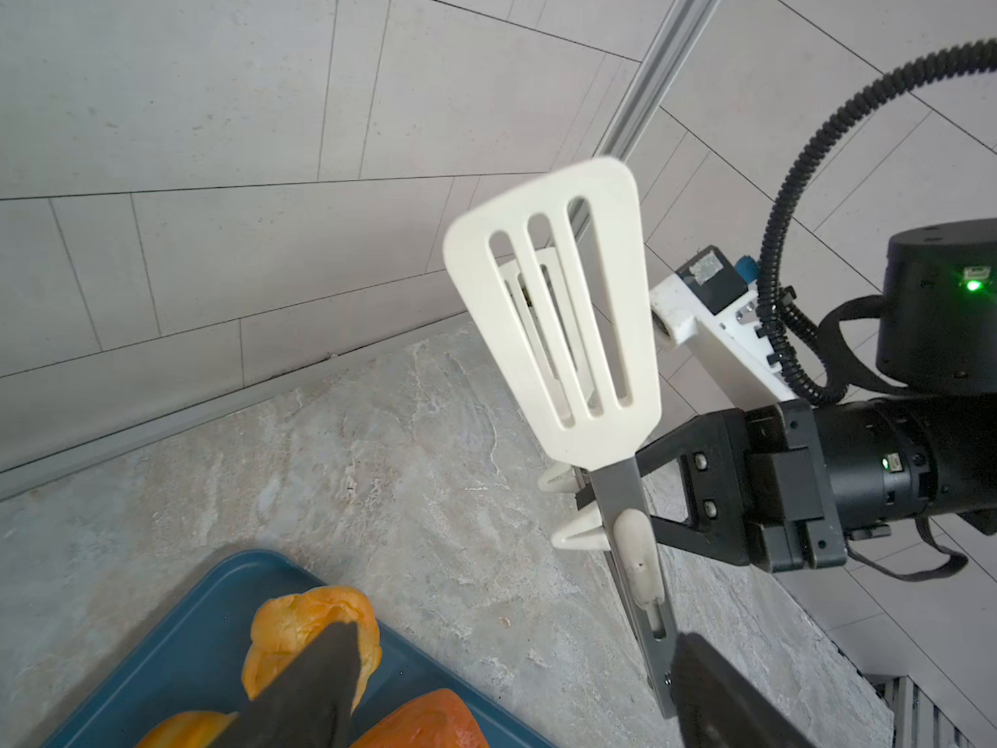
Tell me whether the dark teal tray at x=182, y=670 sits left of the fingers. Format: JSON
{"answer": true}
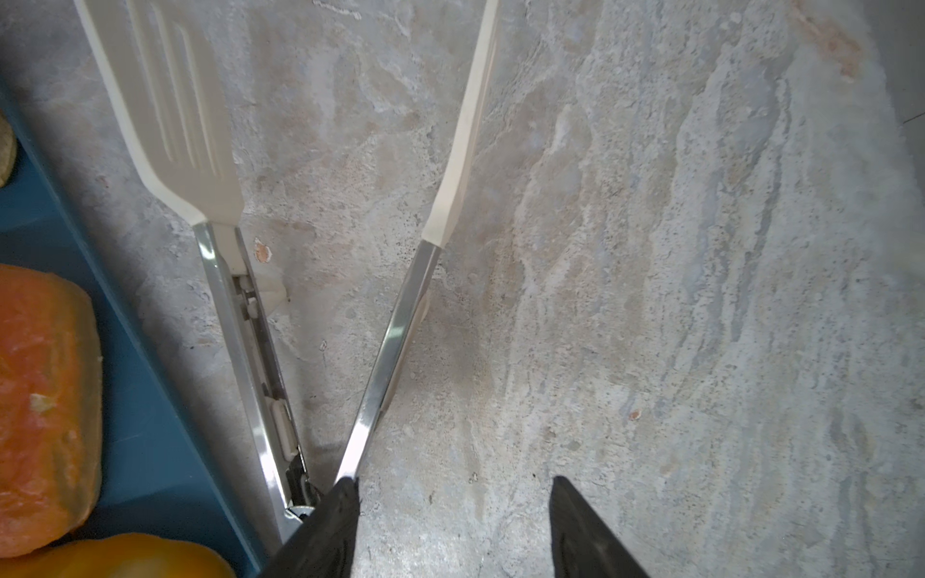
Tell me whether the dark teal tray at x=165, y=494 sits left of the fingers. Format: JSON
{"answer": true}
